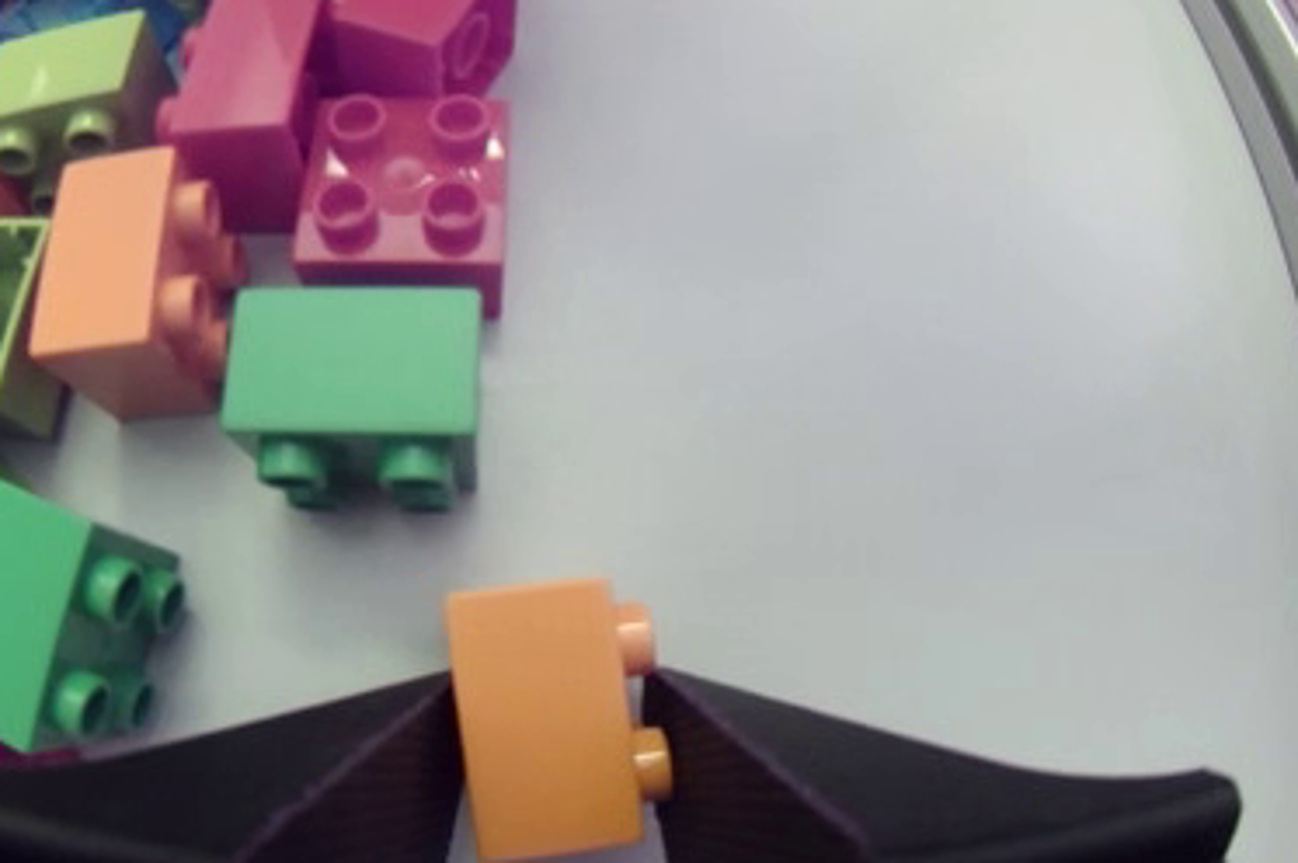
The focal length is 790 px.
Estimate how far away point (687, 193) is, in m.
0.14
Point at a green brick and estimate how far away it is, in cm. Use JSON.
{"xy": [356, 394], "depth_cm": 9.2}
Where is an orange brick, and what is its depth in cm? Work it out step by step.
Position in the image: (544, 718)
Edges: (462, 731), (631, 706)
Size in pixels = √((631 - 462)² + (731 - 706)²) = 171 px
Actual size ≈ 2.0 cm
Depth = focal length × actual size / size in pixels = 790 × 2.0 / 171 = 9.2 cm
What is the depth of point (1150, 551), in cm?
13.1
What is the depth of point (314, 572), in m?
0.12
